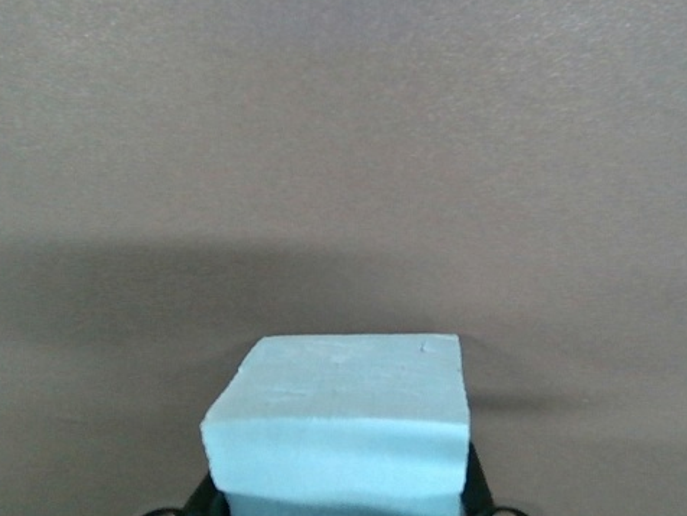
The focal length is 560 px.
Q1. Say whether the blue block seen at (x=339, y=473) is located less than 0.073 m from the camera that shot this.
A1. no

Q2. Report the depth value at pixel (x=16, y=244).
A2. 0.182 m

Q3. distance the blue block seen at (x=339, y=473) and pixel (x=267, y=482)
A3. 0.016 m

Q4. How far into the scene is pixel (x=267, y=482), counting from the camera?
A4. 0.121 m

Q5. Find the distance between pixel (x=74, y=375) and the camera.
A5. 0.188 m

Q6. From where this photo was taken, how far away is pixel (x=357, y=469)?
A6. 0.118 m

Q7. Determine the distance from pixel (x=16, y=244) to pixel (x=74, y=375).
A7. 0.046 m

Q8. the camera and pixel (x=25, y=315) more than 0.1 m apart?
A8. yes

